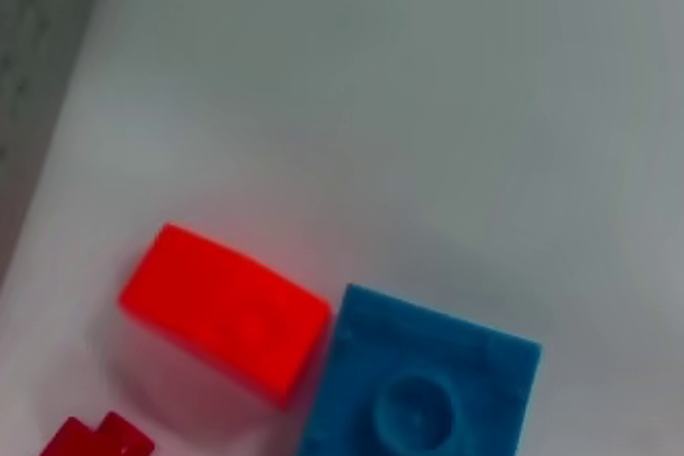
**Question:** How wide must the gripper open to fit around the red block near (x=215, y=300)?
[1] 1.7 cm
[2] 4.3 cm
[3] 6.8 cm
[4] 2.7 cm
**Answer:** 1

